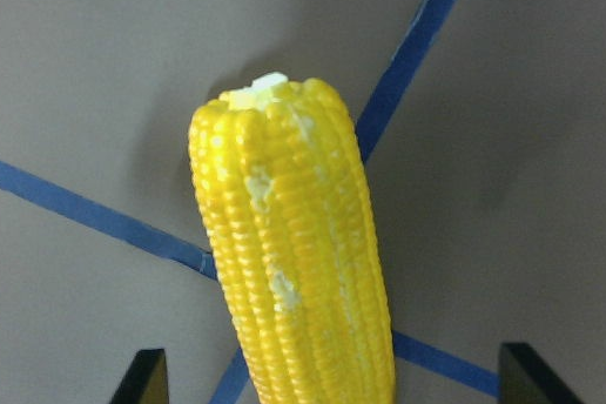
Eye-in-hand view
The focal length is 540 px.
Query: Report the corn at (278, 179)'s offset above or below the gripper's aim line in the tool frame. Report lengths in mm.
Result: up 53 millimeters
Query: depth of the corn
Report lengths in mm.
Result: 157 millimeters
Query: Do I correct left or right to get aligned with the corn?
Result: left
